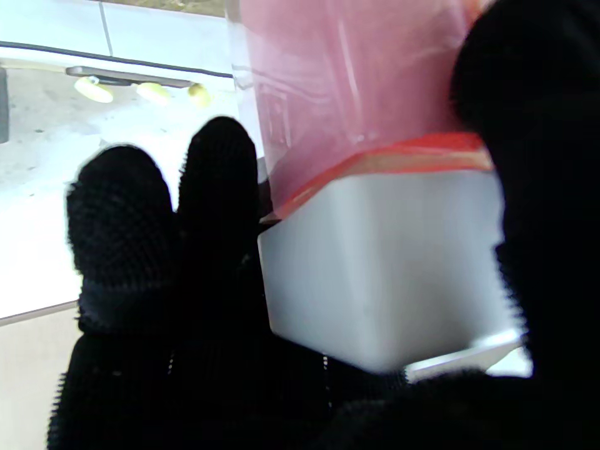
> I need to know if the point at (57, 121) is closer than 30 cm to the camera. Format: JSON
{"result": false}
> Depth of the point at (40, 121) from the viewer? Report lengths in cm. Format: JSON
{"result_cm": 43.0}
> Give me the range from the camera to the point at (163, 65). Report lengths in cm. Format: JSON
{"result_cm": 53.7}
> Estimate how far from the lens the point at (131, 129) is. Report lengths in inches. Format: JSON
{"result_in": 19.6}
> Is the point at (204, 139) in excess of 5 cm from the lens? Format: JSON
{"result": true}
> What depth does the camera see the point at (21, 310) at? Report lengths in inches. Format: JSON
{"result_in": 15.6}
